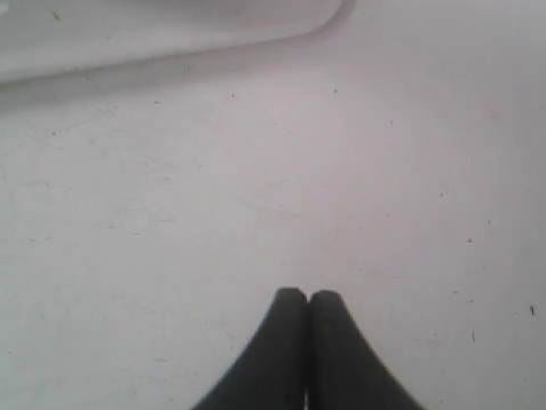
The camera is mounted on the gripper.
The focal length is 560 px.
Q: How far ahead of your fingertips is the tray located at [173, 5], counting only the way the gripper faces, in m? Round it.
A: 0.22
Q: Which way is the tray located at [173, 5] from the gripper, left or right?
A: left
